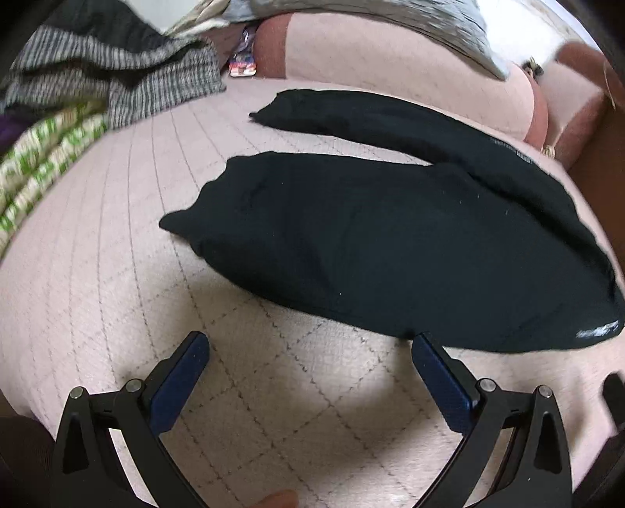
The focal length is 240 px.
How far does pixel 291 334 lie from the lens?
119 mm

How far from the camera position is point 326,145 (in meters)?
0.224

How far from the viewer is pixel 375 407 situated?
98mm

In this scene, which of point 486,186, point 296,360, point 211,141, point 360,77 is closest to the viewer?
point 296,360

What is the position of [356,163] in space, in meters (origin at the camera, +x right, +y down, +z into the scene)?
(0.039, -0.086, 0.194)

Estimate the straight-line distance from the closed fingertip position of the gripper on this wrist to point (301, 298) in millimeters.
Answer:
17

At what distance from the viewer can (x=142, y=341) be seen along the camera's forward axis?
0.106 m

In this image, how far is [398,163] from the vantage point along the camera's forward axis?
20.4 cm

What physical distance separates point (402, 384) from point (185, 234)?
0.151 meters

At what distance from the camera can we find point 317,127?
9.16 inches

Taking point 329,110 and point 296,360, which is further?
point 329,110

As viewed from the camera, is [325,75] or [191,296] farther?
[325,75]

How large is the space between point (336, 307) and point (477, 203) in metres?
0.173

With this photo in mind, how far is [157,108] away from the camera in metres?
0.298

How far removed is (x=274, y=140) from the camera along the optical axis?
0.226 meters

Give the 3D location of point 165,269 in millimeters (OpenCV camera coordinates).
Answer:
(-94, 5, 135)

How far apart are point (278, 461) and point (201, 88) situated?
1.735 feet

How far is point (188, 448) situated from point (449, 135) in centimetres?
38.3

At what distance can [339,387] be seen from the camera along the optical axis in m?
0.104

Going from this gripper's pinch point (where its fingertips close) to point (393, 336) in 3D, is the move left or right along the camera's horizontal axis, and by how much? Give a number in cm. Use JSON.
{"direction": "right", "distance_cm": 4.5}

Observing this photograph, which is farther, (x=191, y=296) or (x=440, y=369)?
(x=191, y=296)

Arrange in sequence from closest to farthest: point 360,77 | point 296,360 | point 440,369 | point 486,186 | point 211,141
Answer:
1. point 440,369
2. point 296,360
3. point 486,186
4. point 211,141
5. point 360,77

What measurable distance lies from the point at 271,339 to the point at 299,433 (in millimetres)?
50

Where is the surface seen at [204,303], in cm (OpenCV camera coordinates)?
(-6.0, 2.3, 12.5)

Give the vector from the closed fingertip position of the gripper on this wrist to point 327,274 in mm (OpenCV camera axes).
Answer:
(10, -28, 2)

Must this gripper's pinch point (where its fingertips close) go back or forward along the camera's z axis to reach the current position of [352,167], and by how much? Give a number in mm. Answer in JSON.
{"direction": "forward", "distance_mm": 58}

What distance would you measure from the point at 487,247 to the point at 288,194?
0.157 meters
